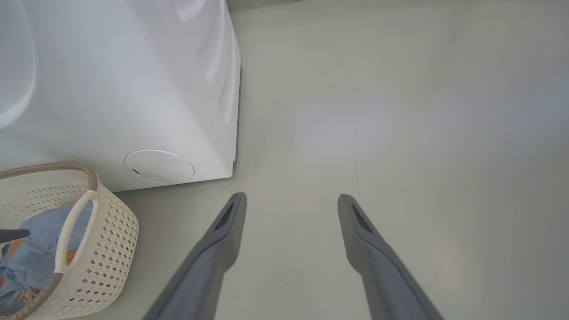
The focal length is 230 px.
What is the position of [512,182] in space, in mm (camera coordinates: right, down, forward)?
(373, 37, 367)

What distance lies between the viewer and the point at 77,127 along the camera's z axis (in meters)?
0.287

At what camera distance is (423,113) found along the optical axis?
18.78 inches

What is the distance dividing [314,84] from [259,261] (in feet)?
1.396

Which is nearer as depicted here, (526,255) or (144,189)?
(526,255)

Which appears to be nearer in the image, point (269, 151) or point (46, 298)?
point (46, 298)

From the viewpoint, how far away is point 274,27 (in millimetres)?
786

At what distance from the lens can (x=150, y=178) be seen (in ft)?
1.310

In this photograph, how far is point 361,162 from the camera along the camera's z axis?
42.8 cm

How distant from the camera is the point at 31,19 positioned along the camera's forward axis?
0.182 meters

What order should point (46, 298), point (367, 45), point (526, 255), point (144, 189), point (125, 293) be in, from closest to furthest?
point (46, 298)
point (526, 255)
point (125, 293)
point (144, 189)
point (367, 45)

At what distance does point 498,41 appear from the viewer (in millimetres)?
590

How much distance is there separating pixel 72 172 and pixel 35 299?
188mm

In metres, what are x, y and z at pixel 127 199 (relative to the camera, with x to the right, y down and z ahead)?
(-0.307, 0.076, 0.446)

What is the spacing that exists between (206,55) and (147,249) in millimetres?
332

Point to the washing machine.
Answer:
[124, 87]

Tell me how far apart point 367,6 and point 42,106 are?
91.0 cm

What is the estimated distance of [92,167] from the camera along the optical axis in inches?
14.17
